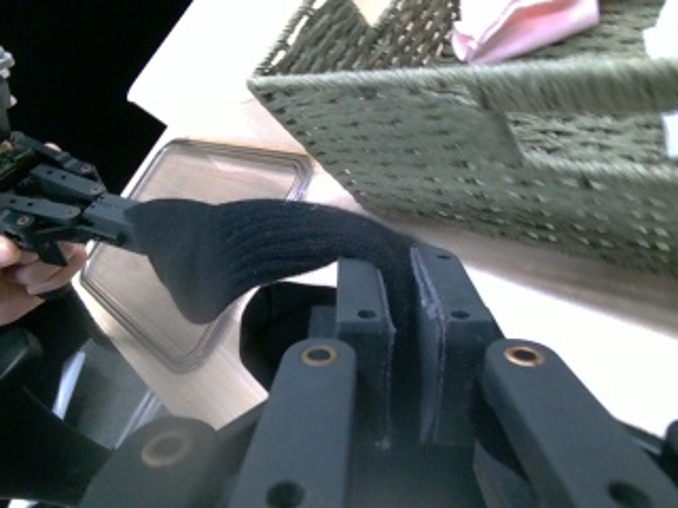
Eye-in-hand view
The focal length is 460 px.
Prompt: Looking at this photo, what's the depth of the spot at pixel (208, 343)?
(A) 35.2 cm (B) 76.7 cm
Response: A

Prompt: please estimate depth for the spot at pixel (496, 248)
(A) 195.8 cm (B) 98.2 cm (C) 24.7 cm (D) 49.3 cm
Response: C

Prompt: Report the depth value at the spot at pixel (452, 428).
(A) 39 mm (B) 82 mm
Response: B

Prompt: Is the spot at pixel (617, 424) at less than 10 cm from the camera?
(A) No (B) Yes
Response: B

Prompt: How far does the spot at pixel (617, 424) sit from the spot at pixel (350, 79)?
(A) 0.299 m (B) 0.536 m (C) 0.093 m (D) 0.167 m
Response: D

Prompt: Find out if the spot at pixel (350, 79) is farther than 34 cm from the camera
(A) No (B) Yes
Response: A

